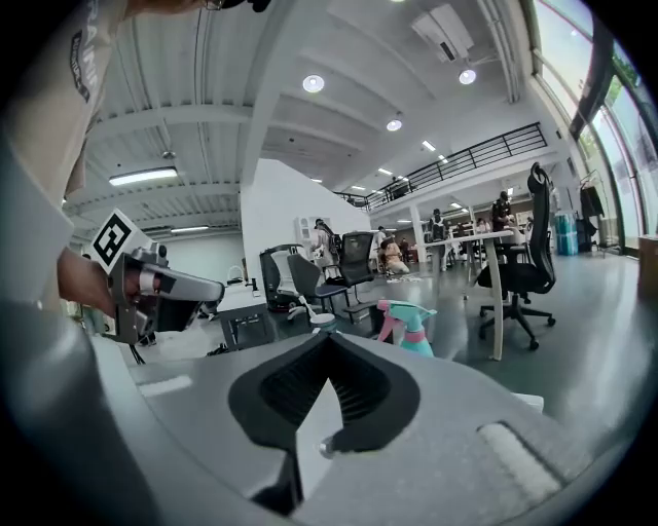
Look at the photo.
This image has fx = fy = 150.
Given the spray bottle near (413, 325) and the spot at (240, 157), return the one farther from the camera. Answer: the spot at (240, 157)
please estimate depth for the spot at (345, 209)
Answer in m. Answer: approximately 4.662 metres
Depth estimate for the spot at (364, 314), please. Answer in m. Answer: approximately 1.733 metres
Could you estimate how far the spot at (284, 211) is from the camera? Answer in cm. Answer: approximately 354.3 centimetres
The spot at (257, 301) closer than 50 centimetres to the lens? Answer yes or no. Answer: no
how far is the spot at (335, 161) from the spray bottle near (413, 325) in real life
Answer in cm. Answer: approximately 828.9 centimetres
